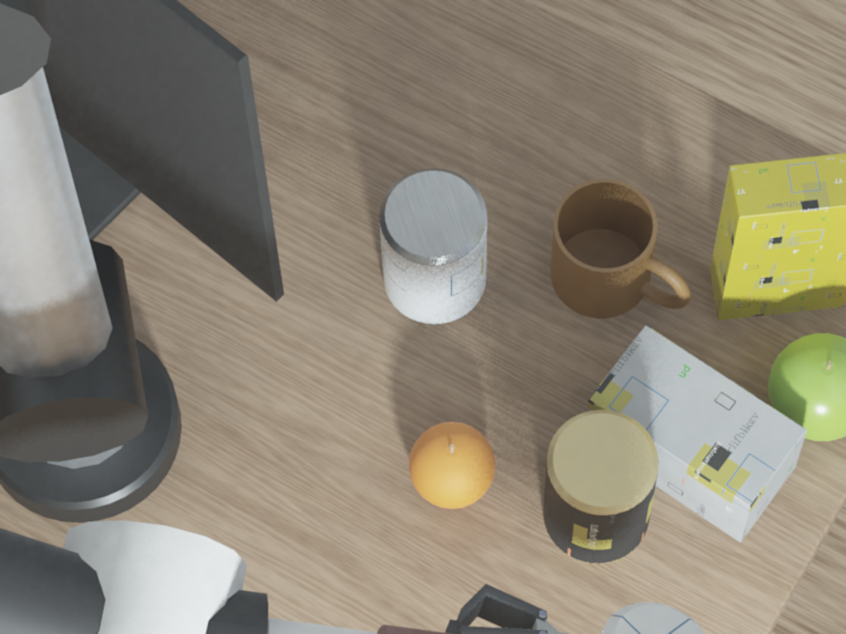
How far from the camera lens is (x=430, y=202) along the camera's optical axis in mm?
1909

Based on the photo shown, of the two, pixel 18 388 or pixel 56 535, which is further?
pixel 56 535

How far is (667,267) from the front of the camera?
192.9 cm

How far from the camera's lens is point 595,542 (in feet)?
6.147

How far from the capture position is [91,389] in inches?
69.57

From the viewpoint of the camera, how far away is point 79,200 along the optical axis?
6.646 feet

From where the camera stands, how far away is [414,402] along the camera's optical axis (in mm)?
1969

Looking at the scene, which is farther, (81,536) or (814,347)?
(814,347)

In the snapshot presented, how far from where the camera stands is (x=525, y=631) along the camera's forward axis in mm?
1664

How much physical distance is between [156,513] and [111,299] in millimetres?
197

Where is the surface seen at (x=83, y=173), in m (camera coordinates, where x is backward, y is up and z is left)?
(-2.034, 0.105, 0.249)

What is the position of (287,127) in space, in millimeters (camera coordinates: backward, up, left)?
(-2058, 141, 100)

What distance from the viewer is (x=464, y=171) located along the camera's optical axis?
2.041 meters

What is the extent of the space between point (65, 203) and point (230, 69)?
12.3 cm

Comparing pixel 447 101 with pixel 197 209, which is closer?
pixel 197 209

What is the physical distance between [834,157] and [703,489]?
24.2 cm

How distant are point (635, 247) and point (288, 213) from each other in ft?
0.834
